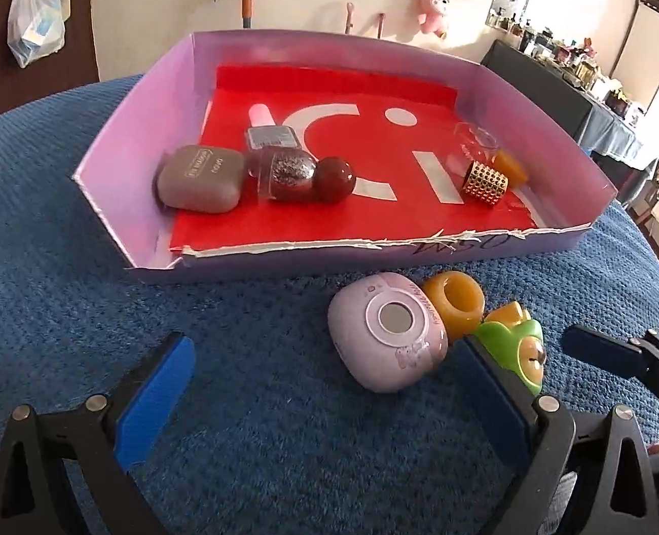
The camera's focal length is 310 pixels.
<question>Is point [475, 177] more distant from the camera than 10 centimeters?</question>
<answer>yes</answer>
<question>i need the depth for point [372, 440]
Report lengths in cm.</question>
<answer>About 11.4 centimeters.</answer>
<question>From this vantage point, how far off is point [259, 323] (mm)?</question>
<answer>Depth: 137 millimeters.</answer>
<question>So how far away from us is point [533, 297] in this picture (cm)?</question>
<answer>About 17.2 centimeters.</answer>
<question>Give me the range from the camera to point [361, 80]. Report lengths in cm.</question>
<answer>Roughly 27.3 centimeters.</answer>
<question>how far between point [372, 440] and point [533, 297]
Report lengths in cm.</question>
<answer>I get 13.8 centimeters.</answer>
